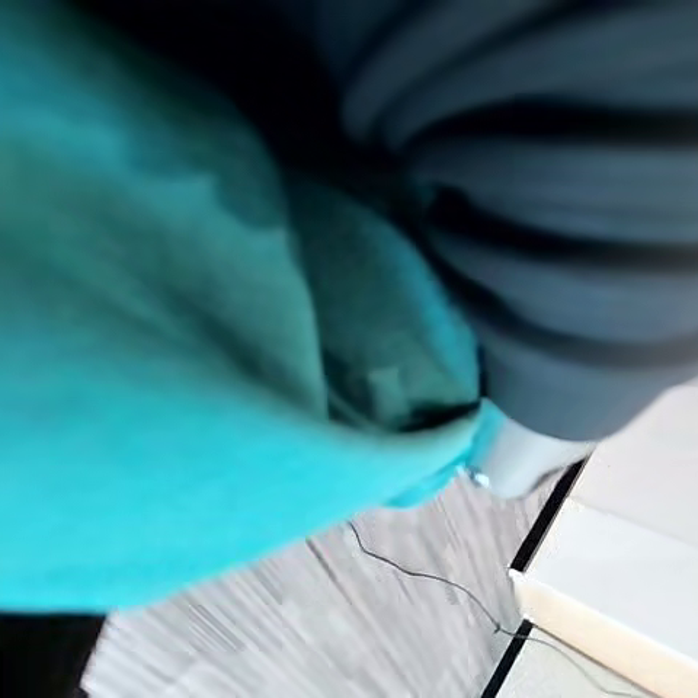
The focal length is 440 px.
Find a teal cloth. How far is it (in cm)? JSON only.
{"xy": [156, 356], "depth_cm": 5.6}
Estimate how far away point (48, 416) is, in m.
0.052
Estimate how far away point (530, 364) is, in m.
0.087
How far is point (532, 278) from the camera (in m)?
0.075
